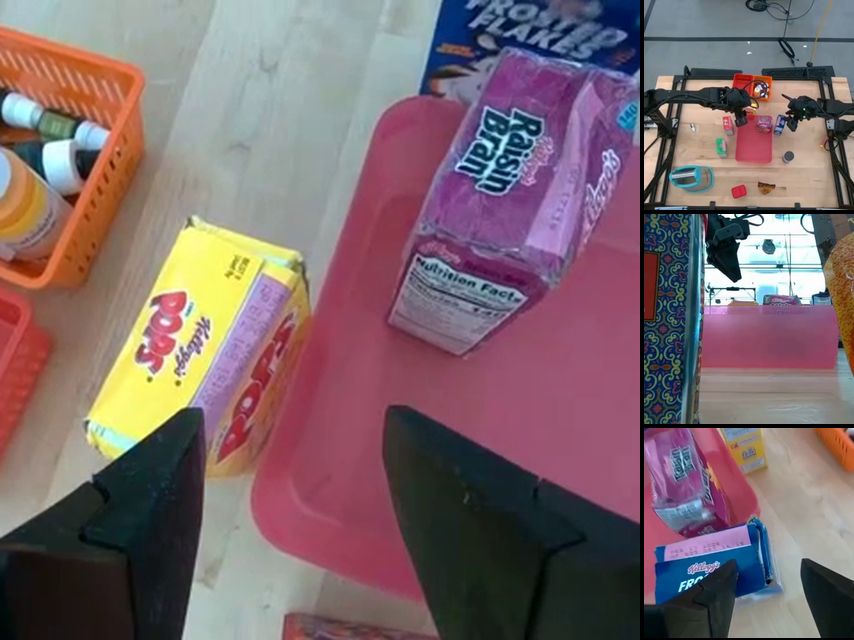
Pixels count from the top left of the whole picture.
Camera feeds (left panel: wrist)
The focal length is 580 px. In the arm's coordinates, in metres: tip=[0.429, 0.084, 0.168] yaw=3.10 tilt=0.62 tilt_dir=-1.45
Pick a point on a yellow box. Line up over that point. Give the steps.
Yellow box: at (201, 366)
Where the gripper would land: (303, 458)
Gap right in the picture ≈ -0.026 m
Gap up in the picture ≈ 0.020 m
Picture right, in the arm's axes = (cos(yaw), sin(yaw)) = (cos(3.10), sin(3.10)) = (-0.999, 0.042)
Picture up, in the arm's axes = (-sin(yaw), cos(yaw)) = (-0.042, -0.999)
Move = gap right * picture right + gap up * picture up = -0.026 * (-0.999, 0.042) + 0.020 * (-0.042, -0.999) = (0.025, -0.021) m
New position = tip + move = (0.429, 0.084) + (0.025, -0.021) = (0.454, 0.063) m
Length of the move = sqrt(0.025^2 + (-0.021)^2) = 0.033 m
Lined up before the move (within 0.02 m)? 0.033 >= 0.02, so no
